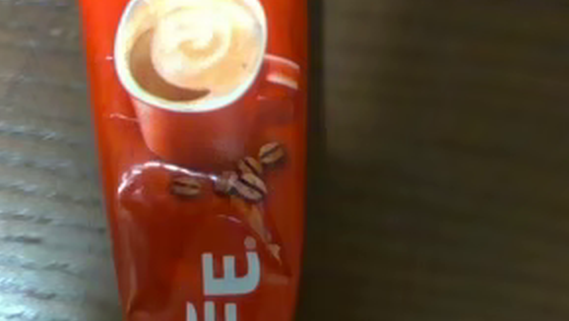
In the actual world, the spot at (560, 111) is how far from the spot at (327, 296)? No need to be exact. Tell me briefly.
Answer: About 4 cm, straight-line.
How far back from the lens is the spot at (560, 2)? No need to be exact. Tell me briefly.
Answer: About 10 cm.
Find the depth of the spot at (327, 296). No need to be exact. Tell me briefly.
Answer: Around 10 cm.
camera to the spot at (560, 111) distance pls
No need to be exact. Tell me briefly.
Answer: Roughly 10 cm.
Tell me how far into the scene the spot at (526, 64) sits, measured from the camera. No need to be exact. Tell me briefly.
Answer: Approximately 10 cm.
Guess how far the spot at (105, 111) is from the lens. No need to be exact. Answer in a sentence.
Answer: I'd estimate 8 cm.
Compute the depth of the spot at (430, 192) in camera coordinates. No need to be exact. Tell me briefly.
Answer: 10 cm from the camera.
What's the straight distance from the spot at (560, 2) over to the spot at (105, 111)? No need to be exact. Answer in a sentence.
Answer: That's roughly 7 cm.
